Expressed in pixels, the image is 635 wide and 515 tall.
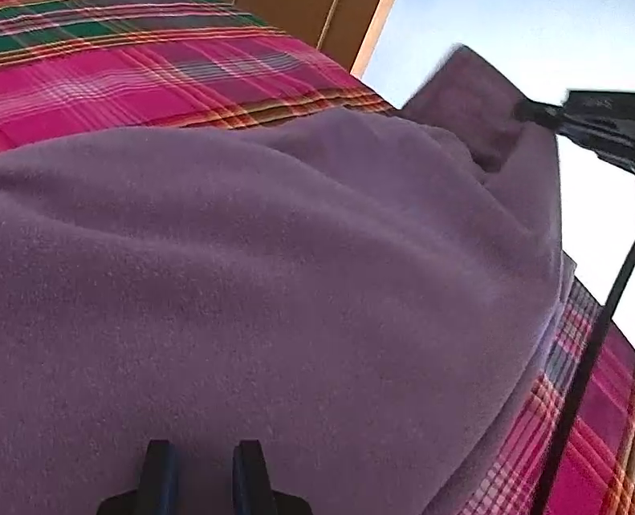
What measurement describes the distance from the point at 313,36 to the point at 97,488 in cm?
128.4

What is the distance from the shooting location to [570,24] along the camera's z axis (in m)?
0.992

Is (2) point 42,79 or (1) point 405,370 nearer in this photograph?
(1) point 405,370

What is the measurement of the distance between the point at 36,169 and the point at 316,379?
111 mm

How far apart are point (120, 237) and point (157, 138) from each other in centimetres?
4.9

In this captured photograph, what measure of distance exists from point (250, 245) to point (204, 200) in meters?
0.022

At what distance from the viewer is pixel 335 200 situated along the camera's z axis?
19.7 centimetres

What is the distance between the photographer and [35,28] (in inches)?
11.76

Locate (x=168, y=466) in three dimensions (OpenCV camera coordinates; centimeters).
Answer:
(-3.1, 4.5, 9.5)

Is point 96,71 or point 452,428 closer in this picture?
point 452,428

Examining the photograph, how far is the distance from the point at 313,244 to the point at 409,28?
1.355 m

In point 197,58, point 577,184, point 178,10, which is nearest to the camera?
point 197,58

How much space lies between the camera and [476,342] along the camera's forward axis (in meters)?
0.185

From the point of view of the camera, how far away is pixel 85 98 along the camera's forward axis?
23.9 cm

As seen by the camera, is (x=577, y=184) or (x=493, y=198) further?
(x=577, y=184)

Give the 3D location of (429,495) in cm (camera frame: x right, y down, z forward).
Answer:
(3.7, 7.0, 13.6)

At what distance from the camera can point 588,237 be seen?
3.725 feet

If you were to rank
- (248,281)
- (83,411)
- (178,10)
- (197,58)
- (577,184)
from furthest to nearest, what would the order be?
(577,184), (178,10), (197,58), (248,281), (83,411)

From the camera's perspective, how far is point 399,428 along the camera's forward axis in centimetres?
14.4

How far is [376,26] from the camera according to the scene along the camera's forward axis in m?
1.054

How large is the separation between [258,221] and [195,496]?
9.4 centimetres

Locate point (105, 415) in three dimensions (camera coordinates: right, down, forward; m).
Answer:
(-0.053, 0.040, 0.111)

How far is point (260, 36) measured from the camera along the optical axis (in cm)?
41.5
